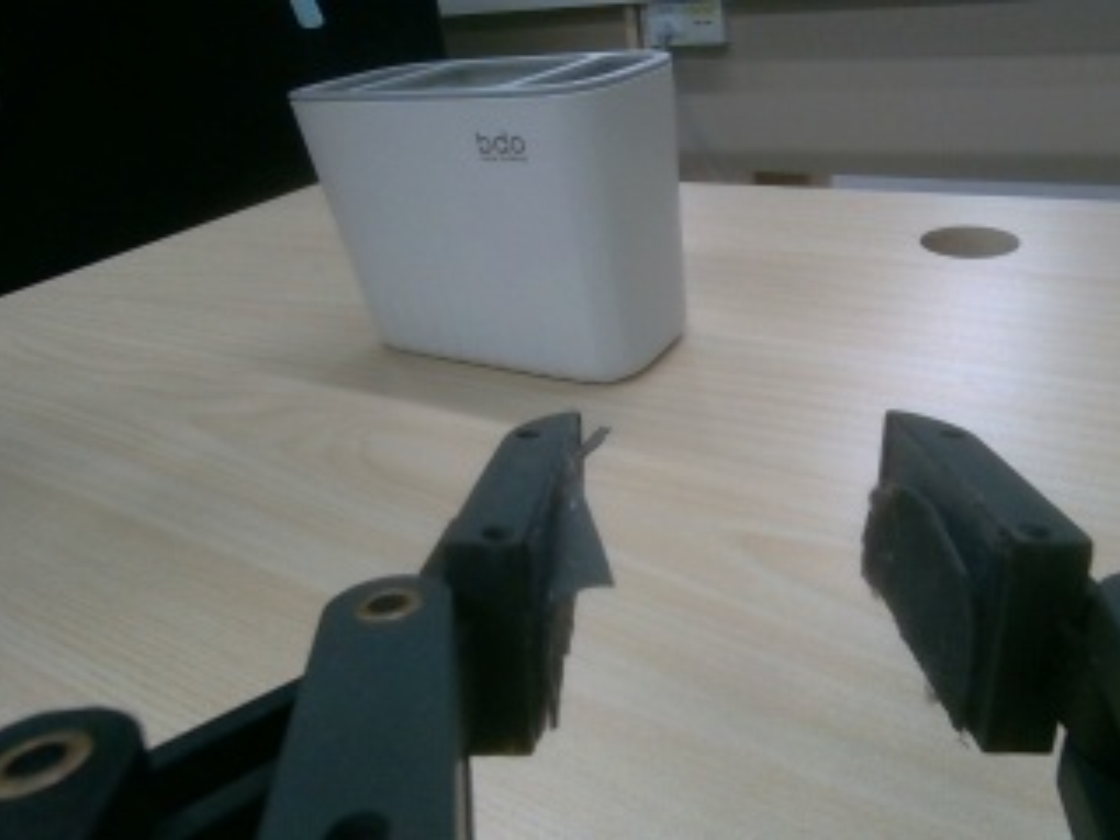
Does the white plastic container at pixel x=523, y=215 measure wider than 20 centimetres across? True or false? false
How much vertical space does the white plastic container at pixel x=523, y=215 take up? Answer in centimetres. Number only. 11.2
